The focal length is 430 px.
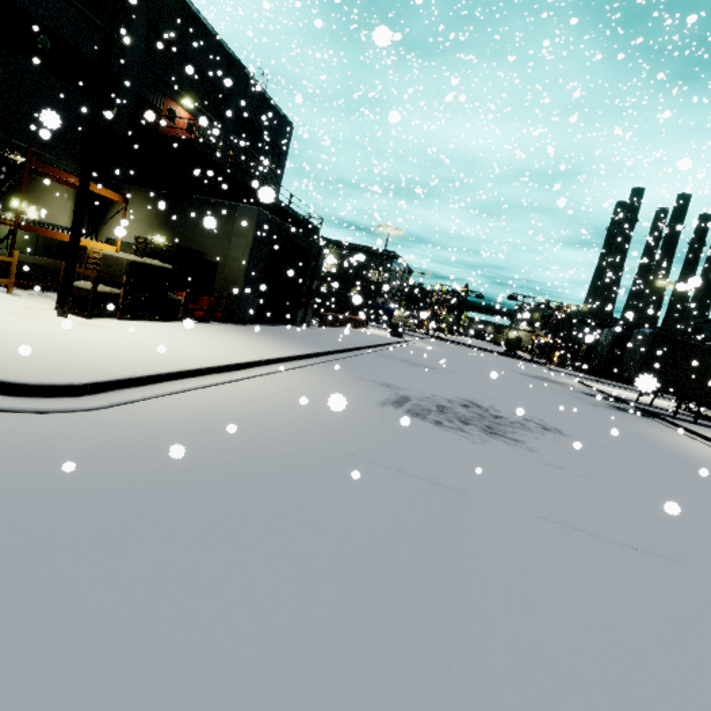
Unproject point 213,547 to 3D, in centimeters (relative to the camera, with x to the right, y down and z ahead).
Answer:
(-116, 156, 353)

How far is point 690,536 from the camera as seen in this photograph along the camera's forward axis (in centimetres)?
658

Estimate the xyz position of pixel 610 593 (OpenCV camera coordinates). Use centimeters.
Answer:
(250, 234, 436)

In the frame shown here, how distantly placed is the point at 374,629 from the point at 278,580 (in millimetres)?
792

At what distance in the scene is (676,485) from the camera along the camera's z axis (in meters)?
9.65

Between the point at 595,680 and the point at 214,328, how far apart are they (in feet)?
46.9

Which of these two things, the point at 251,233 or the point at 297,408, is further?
the point at 251,233

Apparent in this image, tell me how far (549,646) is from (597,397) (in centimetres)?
1143

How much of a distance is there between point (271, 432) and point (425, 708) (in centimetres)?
450

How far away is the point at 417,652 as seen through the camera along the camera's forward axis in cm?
297

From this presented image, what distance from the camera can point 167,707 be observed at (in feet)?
7.20

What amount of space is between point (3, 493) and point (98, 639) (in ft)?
6.14

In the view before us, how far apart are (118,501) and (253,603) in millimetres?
1671

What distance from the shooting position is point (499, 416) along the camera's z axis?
12.9 meters

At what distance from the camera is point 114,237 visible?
1963 cm

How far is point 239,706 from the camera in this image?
7.52 ft

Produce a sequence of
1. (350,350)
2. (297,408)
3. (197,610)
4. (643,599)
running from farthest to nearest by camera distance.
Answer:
(350,350) → (297,408) → (643,599) → (197,610)

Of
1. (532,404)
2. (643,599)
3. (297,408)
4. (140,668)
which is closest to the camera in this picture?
(140,668)

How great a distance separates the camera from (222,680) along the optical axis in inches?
94.9

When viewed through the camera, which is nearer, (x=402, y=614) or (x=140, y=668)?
(x=140, y=668)

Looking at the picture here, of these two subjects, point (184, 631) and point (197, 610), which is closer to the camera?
point (184, 631)

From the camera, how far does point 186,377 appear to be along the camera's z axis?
8269 millimetres

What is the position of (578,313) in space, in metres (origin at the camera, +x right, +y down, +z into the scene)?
(40.91, -7.72, 80.27)
